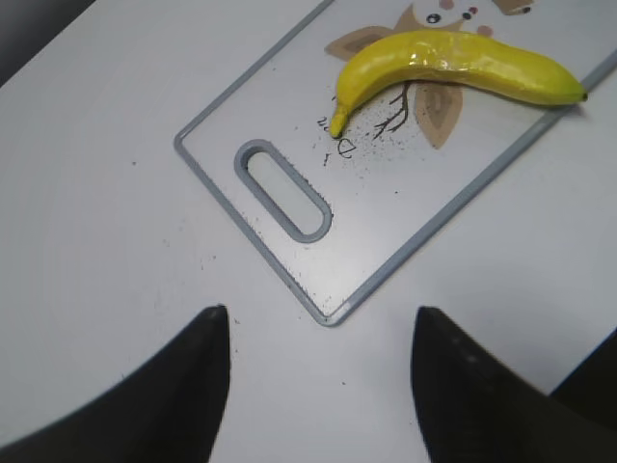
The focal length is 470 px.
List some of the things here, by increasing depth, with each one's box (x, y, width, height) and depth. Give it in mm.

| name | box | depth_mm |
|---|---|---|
| yellow banana | [330, 30, 257, 108] | 354 |
| white cutting board | [175, 0, 442, 326] | 379 |

